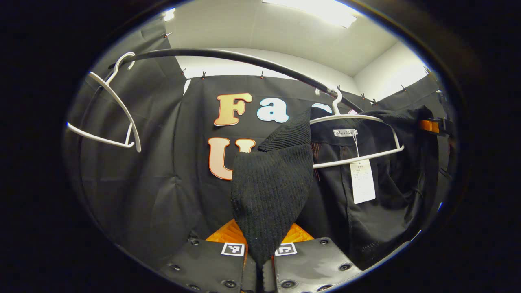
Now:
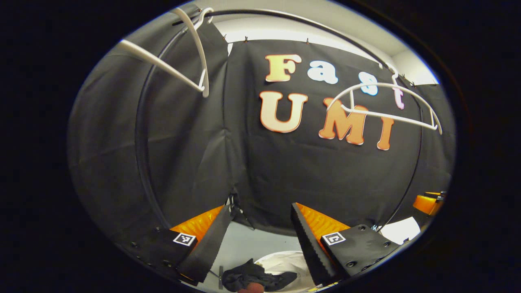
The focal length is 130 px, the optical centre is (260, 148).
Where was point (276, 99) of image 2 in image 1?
[224, 146]
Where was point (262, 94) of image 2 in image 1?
[210, 140]
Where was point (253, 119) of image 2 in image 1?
[203, 167]
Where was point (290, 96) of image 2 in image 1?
[238, 141]
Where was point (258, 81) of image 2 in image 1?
[207, 125]
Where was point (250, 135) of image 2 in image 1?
[201, 182]
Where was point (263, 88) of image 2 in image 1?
[212, 133]
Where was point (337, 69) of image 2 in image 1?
[288, 106]
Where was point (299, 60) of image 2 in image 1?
[250, 99]
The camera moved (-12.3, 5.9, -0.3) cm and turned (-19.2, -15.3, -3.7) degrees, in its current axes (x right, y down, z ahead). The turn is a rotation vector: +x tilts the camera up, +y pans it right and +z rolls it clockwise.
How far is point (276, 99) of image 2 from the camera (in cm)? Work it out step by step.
Same point in image 1: (224, 146)
Lens distortion: too large to triangulate
Depth by eye: about 89.5 cm
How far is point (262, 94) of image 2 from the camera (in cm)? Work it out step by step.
Same point in image 1: (210, 140)
Lens distortion: too large to triangulate
Depth by eye: about 91.7 cm
